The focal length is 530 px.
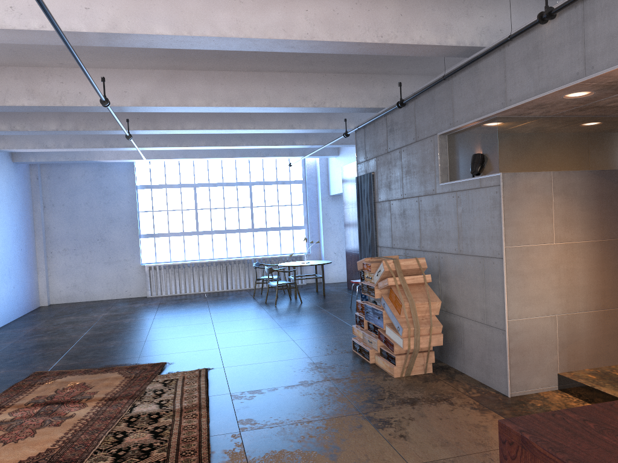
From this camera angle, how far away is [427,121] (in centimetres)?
646

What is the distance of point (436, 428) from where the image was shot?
446 centimetres

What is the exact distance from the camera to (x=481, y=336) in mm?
5546

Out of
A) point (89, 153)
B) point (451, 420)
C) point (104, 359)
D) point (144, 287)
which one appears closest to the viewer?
point (451, 420)

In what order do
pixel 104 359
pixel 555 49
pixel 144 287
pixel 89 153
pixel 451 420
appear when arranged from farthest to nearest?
pixel 144 287 > pixel 89 153 > pixel 104 359 > pixel 451 420 > pixel 555 49

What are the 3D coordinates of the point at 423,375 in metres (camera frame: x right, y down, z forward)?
(1.03, 1.48, 5.96)

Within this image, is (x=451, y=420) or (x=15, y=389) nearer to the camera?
(x=451, y=420)

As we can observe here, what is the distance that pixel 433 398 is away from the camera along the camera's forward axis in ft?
17.0

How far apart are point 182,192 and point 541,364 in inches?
455

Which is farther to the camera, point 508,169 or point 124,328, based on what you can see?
point 124,328

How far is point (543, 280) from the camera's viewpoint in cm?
518

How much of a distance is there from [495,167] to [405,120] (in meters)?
2.10

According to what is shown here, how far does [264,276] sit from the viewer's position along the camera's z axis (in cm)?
1349

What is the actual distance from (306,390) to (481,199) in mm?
2677

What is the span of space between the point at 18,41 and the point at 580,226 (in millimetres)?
5447

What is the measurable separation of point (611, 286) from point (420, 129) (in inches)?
112

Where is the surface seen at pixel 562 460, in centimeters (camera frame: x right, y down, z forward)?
(75, 71, 173)

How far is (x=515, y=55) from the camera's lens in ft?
15.4

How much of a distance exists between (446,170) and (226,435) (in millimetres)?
3753

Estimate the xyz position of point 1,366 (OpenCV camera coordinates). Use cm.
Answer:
(-455, 171, 737)

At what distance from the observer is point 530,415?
2.12 meters

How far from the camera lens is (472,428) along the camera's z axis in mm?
4407

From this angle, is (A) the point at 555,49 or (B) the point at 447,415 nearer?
(A) the point at 555,49
